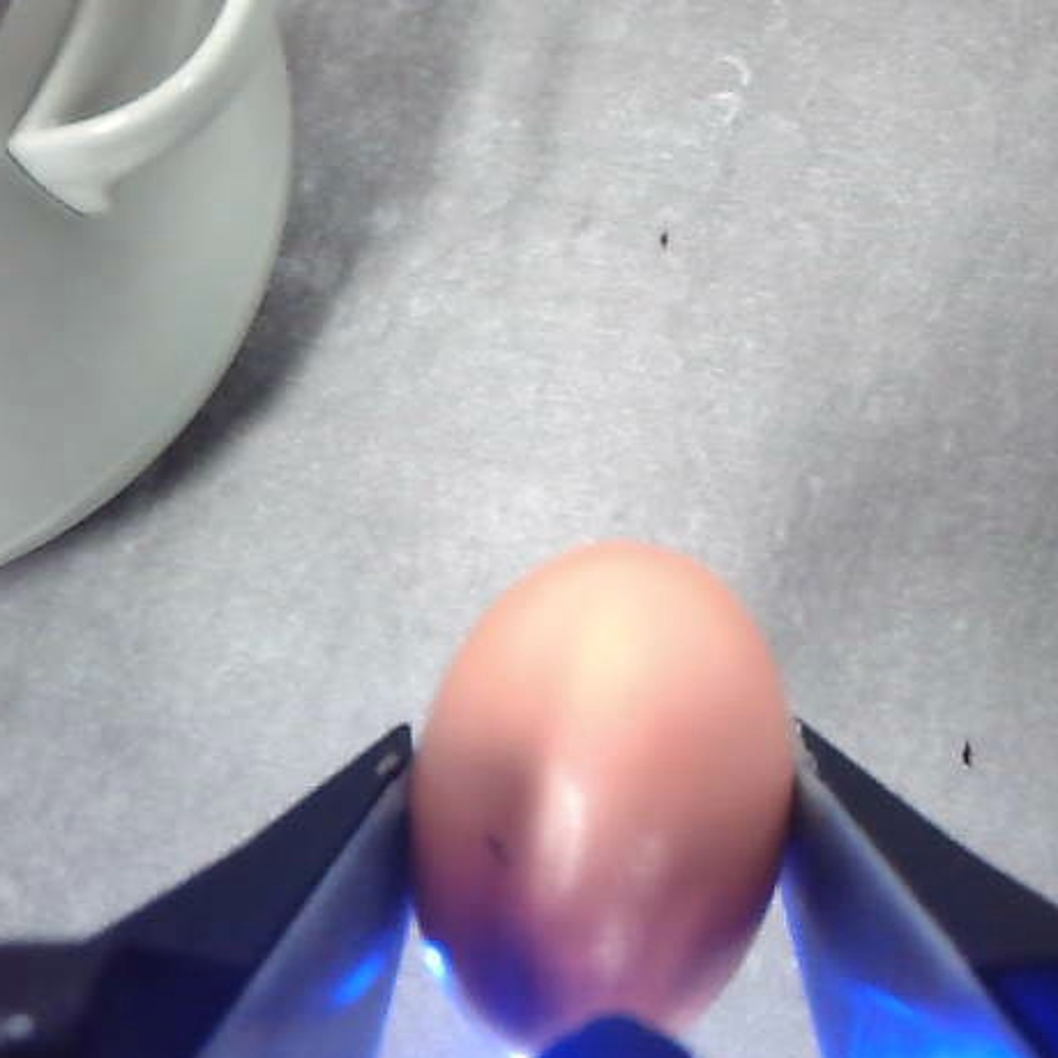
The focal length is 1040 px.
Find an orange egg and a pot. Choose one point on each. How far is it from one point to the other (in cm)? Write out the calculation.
Orange egg: at (605, 771), depth ≈ 10.1 cm
Pot: at (65, 201), depth ≈ 20.0 cm
Gap across the image ≈ 13.5 cm
Depth gap = 20.0 − 10.1 = 9.9 cm
Straight-line distance = √(gap across the image² + depth gap²) = √(13.5² + 9.9²) = 16.7 cm
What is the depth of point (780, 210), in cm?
30.4
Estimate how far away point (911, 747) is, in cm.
27.1
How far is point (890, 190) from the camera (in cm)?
30.2
